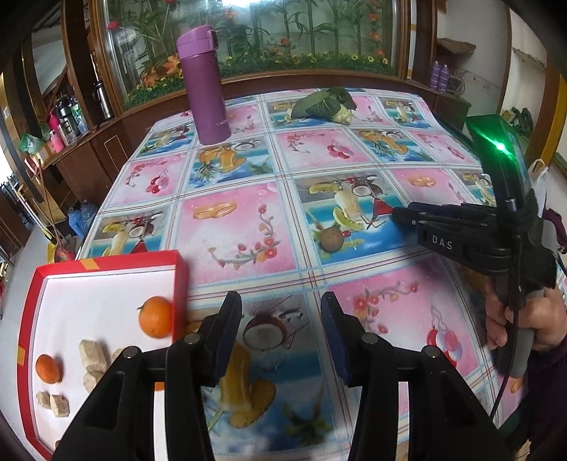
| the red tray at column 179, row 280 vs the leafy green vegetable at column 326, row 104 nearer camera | The red tray |
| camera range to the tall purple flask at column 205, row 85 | 11.0 in |
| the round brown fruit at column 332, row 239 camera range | 8.4 in |
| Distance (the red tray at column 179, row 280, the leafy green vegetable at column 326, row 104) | 16.0 in |
